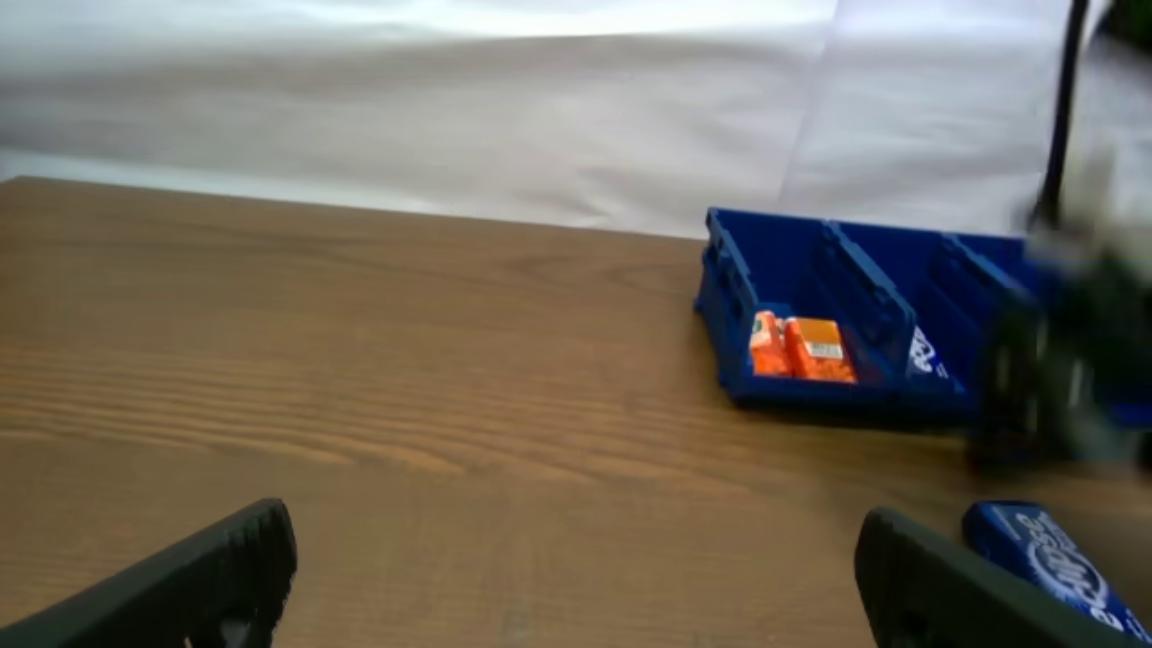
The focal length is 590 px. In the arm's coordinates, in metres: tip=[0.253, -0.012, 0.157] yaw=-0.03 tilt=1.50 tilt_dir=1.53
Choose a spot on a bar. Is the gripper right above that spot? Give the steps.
Bar: at (1044, 548)
Where the gripper would land: below the picture
Error right in the picture ≈ 0.236 m
Error up in the picture ≈ 0.132 m
Picture right, in the arm's axes = (cos(yaw), sin(yaw)) = (cos(-0.03), sin(-0.03)) = (1.000, -0.030)
Picture up, in the arm's axes = (-sin(yaw), cos(yaw)) = (0.030, 1.000)
Move = error right × picture right + error up × picture up = 0.236 × (1.000, -0.030) + 0.132 × (0.030, 1.000) = (0.240, 0.125) m
Target = tip + move = (0.253, -0.012) + (0.240, 0.125) = (0.493, 0.113) m
Distance to move = √(0.240² + 0.125²) = 0.271 m
Lined up (within 0.02 m)? 0.271 ≥ 0.02, so no
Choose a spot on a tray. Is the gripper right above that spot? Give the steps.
Tray: at (729, 333)
Where the gripper would land: below the picture
Error right in the picture ≈ 0.106 m
Error up in the picture ≈ 0.271 m
Picture right, in the arm's axes = (cos(yaw), sin(yaw)) = (cos(-0.03), sin(-0.03)) = (1.000, -0.030)
Picture up, in the arm's axes = (-sin(yaw), cos(yaw)) = (0.030, 1.000)
Move = error right × picture right + error up × picture up = 0.106 × (1.000, -0.030) + 0.271 × (0.030, 1.000) = (0.114, 0.268) m
Target = tip + move = (0.253, -0.012) + (0.114, 0.268) = (0.367, 0.256) m
Distance to move = √(0.114² + 0.268²) = 0.291 m
Lined up (within 0.02 m)? 0.291 ≥ 0.02, so no
